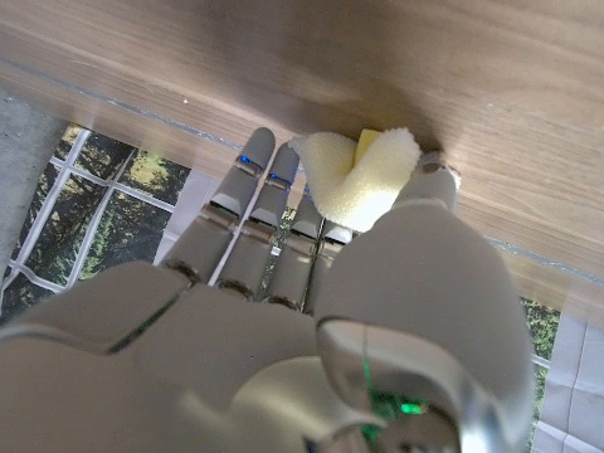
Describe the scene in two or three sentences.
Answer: A grey robotic hand with jointed fingers reaches toward a wood-grain surface, with a fuzzy pale yellow item between its thumb and fingers. A small brighter yellow piece shows behind the item. Below the wooden edge is a printed backdrop with white window-like bars and greenery.
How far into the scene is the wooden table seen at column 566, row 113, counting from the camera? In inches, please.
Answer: Roughly 3.2 inches.
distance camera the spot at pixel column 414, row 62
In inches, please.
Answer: 3.5 inches, roughly.
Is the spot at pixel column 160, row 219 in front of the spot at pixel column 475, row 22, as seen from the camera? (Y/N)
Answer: N
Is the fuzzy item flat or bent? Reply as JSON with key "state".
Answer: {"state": "bent"}
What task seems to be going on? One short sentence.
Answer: A robot hand seems to be gripping a soft, pale yellow item at a wooden surface.
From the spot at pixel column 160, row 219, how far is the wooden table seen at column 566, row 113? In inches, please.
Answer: It's about 22.4 inches.
